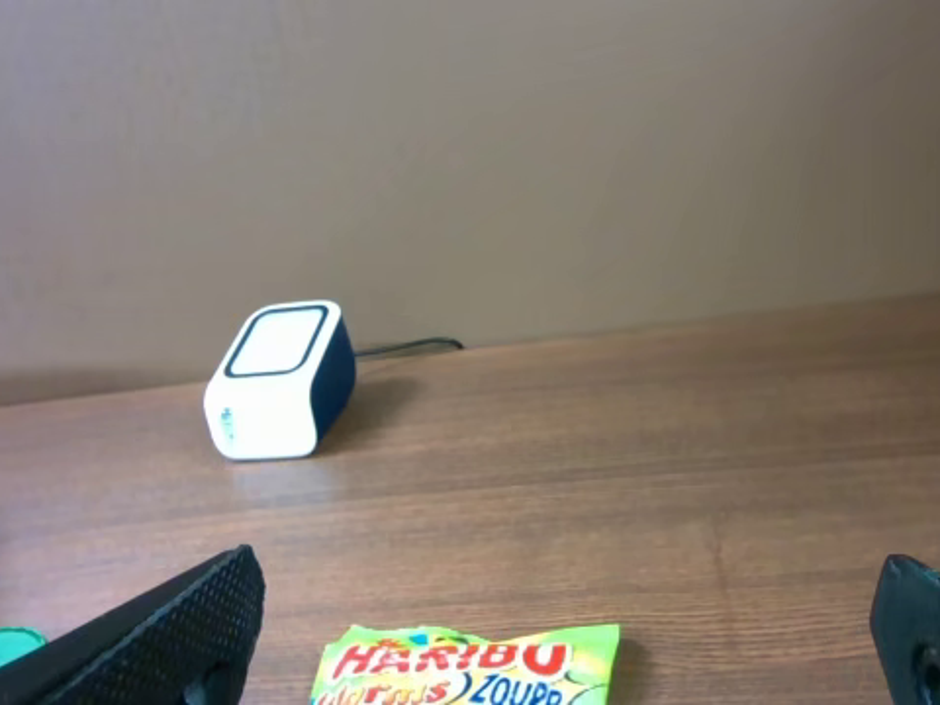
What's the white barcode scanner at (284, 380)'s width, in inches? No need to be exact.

4 inches

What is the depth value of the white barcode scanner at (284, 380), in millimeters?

482 millimeters

